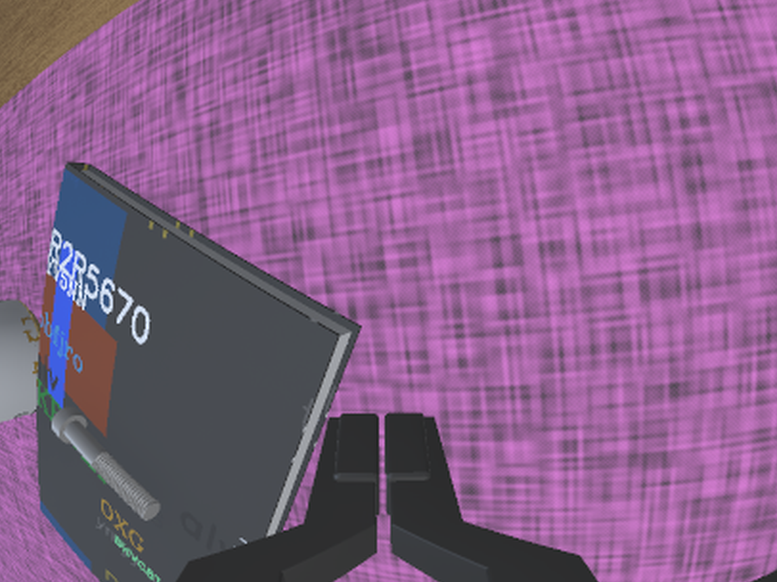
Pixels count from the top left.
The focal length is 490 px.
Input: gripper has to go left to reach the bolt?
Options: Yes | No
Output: Yes
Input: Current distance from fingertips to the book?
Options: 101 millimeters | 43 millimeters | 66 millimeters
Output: 66 millimeters
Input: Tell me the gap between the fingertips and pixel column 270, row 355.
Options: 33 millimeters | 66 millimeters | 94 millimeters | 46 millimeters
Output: 33 millimeters
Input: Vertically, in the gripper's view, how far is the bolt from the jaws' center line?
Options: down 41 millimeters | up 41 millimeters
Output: down 41 millimeters
